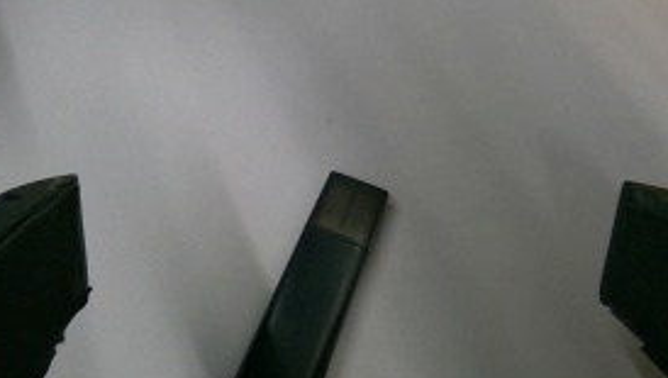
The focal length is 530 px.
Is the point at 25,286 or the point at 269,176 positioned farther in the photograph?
the point at 269,176

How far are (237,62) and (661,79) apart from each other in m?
0.120

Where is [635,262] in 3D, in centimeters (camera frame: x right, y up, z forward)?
(4.7, -1.1, 8.8)

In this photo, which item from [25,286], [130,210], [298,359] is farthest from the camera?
[130,210]

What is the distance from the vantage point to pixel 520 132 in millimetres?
146

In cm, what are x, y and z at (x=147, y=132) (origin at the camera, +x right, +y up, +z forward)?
(-5.3, 1.6, 14.5)

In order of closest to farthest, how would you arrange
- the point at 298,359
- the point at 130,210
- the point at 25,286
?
the point at 25,286
the point at 298,359
the point at 130,210

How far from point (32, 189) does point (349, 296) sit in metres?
0.072

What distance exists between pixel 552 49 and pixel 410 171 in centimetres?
5.7

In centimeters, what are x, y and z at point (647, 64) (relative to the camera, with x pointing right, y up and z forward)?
(8.8, 3.5, 15.5)

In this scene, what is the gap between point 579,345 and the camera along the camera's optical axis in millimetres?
128

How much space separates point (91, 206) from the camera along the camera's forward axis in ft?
0.451

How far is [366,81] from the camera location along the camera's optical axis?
15.2cm

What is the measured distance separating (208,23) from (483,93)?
3.33 inches

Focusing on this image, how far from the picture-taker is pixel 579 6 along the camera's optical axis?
16.1 cm

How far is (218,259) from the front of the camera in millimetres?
133

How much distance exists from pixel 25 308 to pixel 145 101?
0.308ft

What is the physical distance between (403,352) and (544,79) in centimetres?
8.5

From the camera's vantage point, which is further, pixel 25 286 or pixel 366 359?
pixel 366 359

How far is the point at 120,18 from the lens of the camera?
15.9 centimetres

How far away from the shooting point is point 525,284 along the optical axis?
13.2 cm

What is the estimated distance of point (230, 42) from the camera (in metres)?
0.156

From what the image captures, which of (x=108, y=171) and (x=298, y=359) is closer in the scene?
(x=298, y=359)
